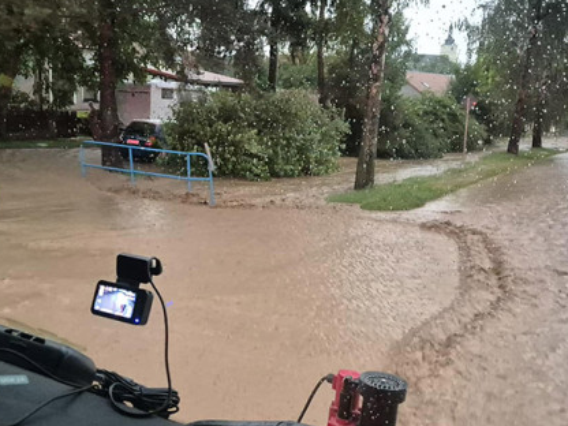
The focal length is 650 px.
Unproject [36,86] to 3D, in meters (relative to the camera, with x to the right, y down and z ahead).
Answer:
(-7.98, -4.07, 20.41)

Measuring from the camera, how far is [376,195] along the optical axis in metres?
12.7

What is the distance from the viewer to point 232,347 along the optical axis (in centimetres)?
487

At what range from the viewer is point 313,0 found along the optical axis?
20013 millimetres

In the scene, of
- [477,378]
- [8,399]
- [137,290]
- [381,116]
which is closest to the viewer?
[8,399]

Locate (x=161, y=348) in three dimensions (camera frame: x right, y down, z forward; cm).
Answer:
(-88, 98, 461)

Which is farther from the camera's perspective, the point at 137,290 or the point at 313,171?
the point at 313,171

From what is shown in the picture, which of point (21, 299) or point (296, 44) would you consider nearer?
point (21, 299)

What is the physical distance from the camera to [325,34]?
2135 centimetres

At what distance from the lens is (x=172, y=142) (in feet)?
52.6

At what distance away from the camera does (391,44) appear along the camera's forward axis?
2595cm

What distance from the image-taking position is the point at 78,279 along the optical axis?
20.4ft

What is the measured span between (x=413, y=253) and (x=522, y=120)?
20245 millimetres

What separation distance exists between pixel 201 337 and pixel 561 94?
88.6ft

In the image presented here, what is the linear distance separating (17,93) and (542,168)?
17047 mm

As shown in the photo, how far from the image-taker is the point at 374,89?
44.0 ft

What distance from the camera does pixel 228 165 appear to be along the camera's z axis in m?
15.7

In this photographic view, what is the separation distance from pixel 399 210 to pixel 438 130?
16.5 m

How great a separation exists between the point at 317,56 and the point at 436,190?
11.9 metres

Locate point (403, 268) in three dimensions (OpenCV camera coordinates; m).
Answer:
(1.41, 0.66, 7.75)

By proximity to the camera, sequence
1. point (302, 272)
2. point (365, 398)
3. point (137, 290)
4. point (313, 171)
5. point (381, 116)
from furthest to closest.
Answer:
point (381, 116) → point (313, 171) → point (302, 272) → point (365, 398) → point (137, 290)

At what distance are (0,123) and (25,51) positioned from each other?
5520 mm

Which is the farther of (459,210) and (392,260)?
(459,210)
